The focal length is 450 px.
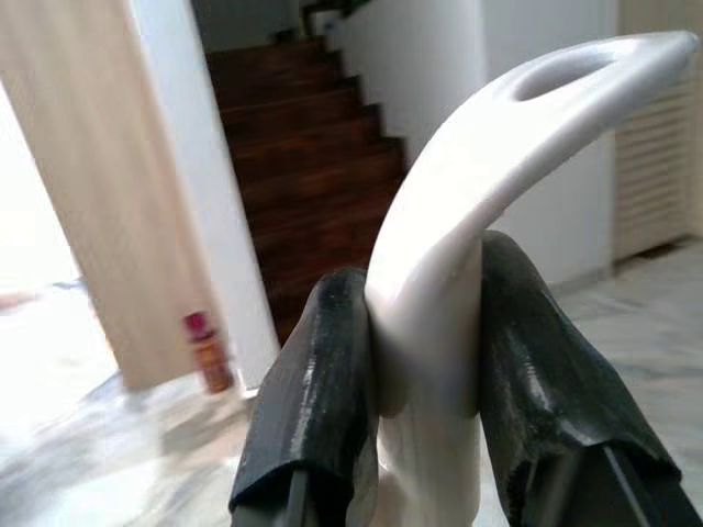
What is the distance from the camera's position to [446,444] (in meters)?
0.081

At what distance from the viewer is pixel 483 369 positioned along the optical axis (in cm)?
6.7

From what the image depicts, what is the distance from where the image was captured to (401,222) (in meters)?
0.069

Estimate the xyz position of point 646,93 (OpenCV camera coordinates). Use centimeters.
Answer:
(4.0, -2.2, 6.0)

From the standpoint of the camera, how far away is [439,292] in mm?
64

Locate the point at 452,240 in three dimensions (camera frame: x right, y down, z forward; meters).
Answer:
(0.014, -0.002, 0.062)

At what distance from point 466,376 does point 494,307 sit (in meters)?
0.014

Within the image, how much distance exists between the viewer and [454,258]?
0.205 feet

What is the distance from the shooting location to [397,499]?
0.090m

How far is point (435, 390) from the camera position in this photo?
0.074 metres

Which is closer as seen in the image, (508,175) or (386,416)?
(508,175)

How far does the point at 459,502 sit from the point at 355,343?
0.178ft

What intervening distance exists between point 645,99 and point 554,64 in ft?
0.050

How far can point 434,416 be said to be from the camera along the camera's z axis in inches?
3.05

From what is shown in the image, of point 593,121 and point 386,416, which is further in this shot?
point 386,416

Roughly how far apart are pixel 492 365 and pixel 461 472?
1.51 inches

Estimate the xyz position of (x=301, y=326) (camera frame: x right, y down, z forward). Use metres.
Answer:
(-0.009, 0.012, 0.075)

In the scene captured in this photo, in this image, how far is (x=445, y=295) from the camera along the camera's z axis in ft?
0.212

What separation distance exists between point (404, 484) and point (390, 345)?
0.118 ft
